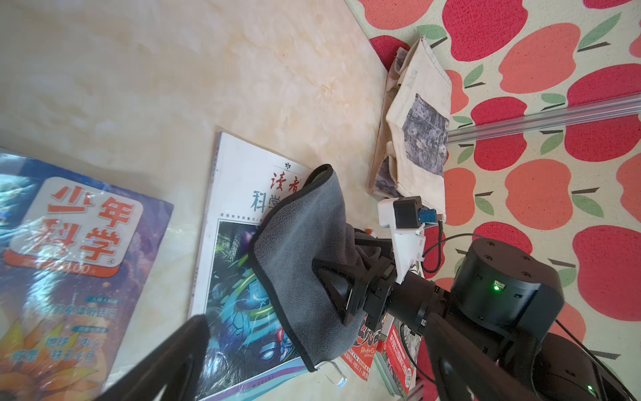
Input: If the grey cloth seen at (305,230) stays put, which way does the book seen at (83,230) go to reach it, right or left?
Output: right
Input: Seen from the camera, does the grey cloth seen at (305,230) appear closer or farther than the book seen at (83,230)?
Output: farther
